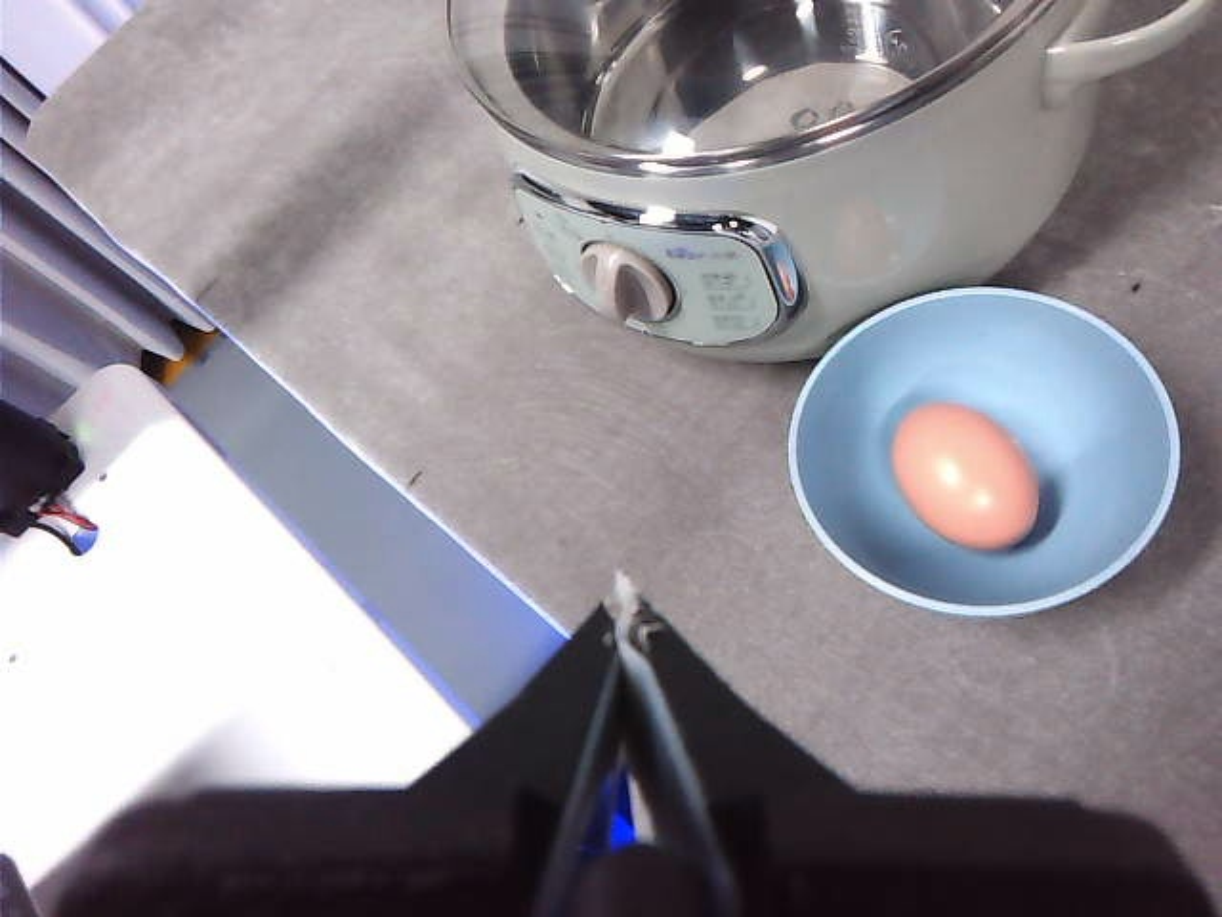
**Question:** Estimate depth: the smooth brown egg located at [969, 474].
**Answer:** About 304mm.

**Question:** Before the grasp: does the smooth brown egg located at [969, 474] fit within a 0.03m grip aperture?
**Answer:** Nope.

